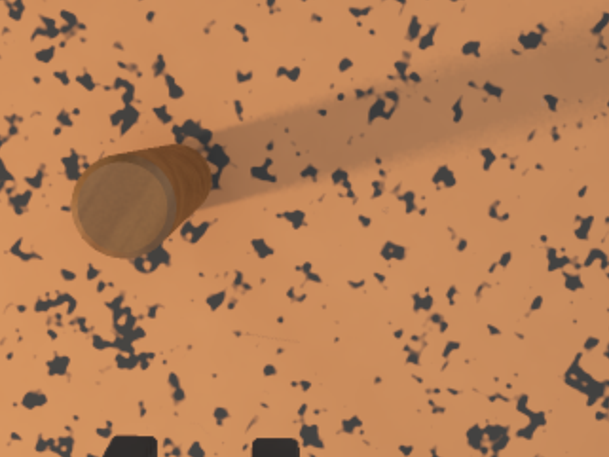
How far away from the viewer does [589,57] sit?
0.802ft

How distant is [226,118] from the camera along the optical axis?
24.4cm

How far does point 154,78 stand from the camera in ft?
0.796

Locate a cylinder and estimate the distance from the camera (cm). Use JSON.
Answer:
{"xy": [139, 198], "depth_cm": 16.4}

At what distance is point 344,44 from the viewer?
243 millimetres

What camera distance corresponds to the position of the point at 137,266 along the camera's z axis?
24.8cm

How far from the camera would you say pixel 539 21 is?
243 mm

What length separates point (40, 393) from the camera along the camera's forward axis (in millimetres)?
252
